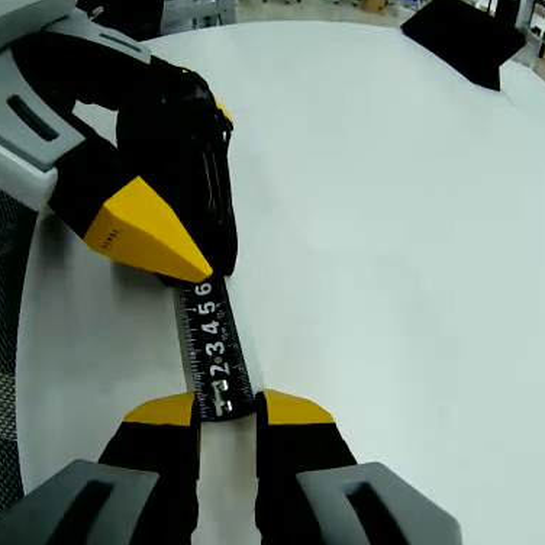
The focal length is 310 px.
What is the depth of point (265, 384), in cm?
12.6
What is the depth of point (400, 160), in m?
0.194
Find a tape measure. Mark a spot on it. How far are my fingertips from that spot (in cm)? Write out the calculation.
Where the fingertips would meet: at (238, 379), depth ≈ 12.5 cm
Tape measure: at (215, 361), depth ≈ 11.8 cm
Ahead = object depth - fingertip depth = 11.8 - 12.5 = -0.7 cm
Right of the fingertips ≈ -1.0 cm
Down from the fingertips ≈ -1.2 cm
Straight-line distance = sqrt(ahead^2 + right^2 + down^2) = sqrt((-0.7)^2 + (-1.0)^2 + (-1.2)^2) = 1.7 cm
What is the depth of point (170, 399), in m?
0.091
